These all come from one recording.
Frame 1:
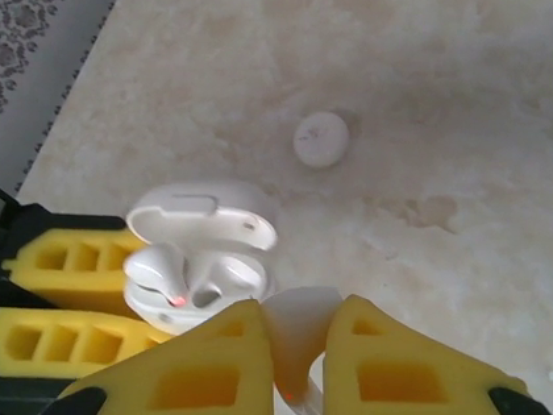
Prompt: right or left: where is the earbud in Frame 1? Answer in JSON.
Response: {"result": "left"}

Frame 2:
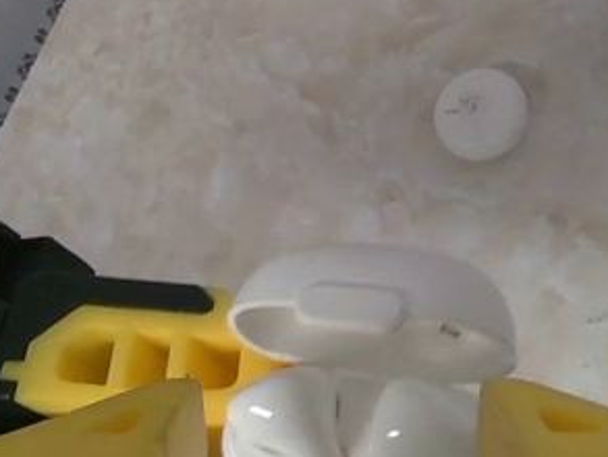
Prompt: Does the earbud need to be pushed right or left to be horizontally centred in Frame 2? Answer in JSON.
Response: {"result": "left"}

